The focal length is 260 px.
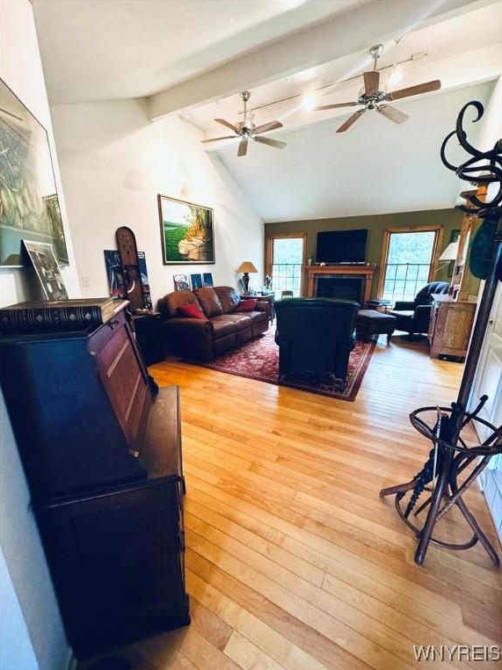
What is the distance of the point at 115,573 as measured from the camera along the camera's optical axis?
91 cm

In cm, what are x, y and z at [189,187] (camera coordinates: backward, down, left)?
(-445, -250, 105)

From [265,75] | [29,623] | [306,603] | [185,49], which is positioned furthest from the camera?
[265,75]

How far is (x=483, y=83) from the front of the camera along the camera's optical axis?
132 inches

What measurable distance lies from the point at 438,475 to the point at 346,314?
1.61m

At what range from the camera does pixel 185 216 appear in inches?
174

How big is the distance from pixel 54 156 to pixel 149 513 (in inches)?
72.0

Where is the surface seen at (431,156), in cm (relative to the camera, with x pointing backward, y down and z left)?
(-443, -301, -305)

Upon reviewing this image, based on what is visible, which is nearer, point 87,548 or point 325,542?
point 87,548

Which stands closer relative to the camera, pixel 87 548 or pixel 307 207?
pixel 87 548

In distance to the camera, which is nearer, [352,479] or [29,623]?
[29,623]

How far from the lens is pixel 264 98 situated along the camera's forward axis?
146 inches

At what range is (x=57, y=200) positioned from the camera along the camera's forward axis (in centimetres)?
140

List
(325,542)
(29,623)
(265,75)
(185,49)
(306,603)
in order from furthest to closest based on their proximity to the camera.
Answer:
(265,75) > (185,49) > (325,542) > (306,603) > (29,623)

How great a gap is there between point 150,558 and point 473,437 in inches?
98.0

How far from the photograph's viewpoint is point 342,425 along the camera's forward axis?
2.30 meters

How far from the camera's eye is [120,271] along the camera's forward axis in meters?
3.51

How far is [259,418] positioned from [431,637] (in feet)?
5.21

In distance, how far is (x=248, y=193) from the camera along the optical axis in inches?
239

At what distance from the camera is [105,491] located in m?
0.82

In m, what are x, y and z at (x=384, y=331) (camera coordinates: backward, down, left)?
(-4.34, -0.06, -2.22)

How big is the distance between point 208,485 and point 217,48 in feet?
11.2

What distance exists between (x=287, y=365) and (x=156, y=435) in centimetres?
217
